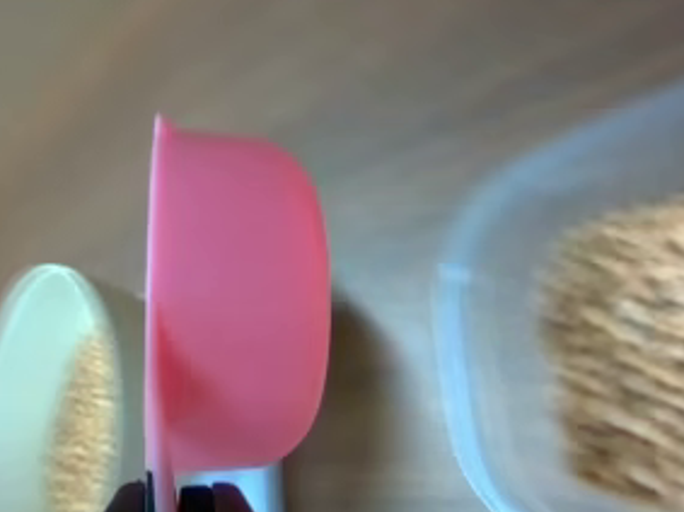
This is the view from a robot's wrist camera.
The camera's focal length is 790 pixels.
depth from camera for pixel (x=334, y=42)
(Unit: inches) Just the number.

16.5

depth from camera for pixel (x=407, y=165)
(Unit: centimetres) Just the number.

37.3

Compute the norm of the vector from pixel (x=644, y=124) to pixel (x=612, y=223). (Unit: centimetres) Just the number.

4.9

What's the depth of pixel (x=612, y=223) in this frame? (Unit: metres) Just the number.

0.262

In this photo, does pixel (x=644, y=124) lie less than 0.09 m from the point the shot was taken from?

No.

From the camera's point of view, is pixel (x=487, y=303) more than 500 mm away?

No.

